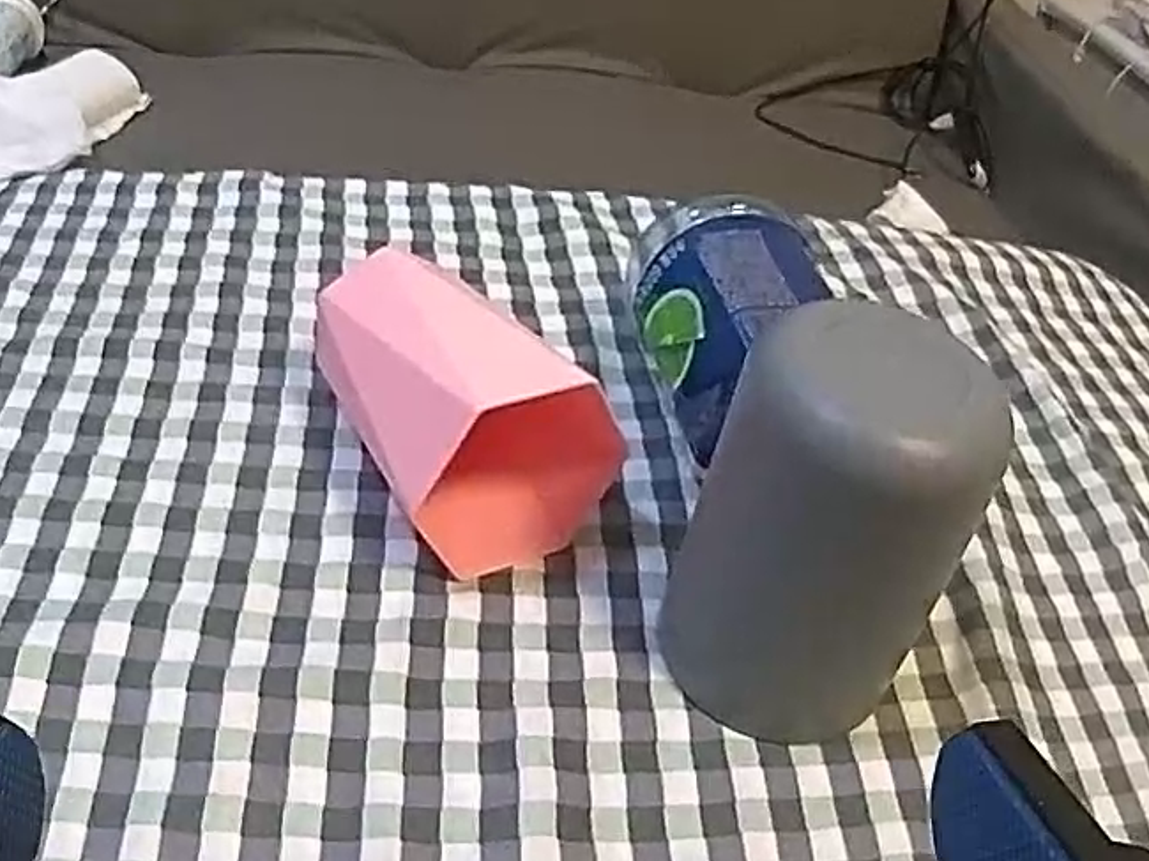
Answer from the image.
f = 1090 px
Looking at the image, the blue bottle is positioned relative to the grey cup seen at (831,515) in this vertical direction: up.
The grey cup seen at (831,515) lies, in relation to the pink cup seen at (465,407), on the right side of it in the image.
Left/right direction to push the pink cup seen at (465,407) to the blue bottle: right.
